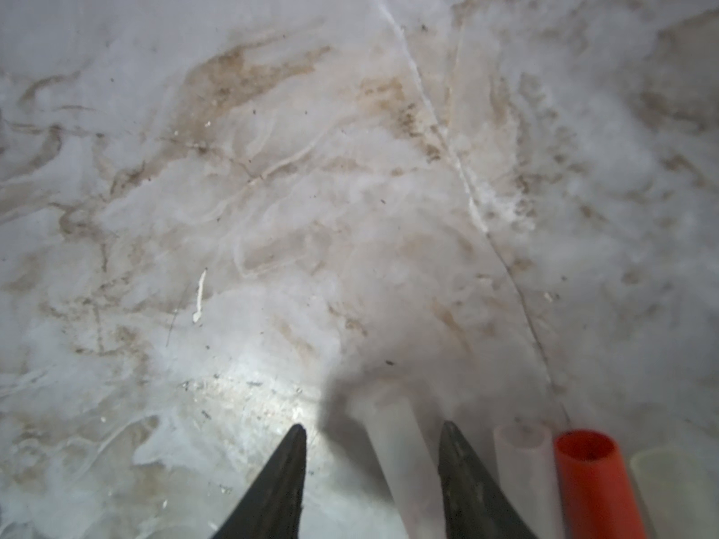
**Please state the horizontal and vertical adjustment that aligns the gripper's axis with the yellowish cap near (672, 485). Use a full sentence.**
For the TCP to aim directly at the yellowish cap near (672, 485), the required in-plane correction is 83 millimetres right and 1 millimetre down.

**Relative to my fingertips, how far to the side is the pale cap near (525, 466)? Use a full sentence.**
I need to move sideways to line up with the pale cap near (525, 466), and the move is 42 millimetres right.

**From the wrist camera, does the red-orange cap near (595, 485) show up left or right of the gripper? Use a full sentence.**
To reach the red-orange cap near (595, 485), the hand has to go right.

